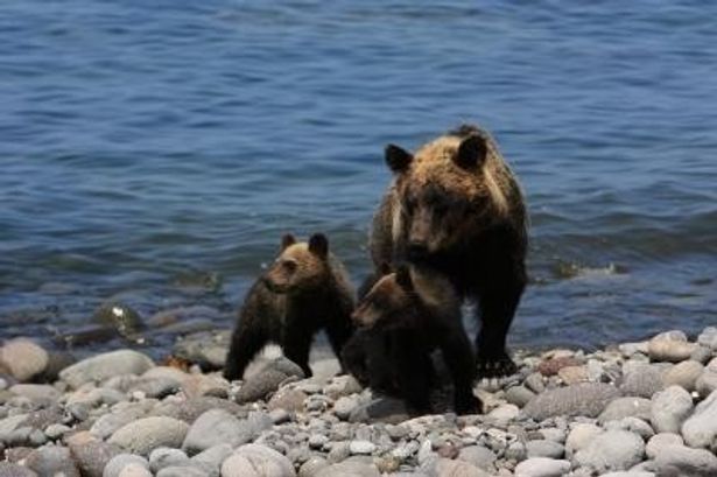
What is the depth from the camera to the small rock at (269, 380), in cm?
1953.1
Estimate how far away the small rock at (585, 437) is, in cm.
1590.6
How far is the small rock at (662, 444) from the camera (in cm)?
1558.6
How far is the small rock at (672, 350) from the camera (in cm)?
1912.5
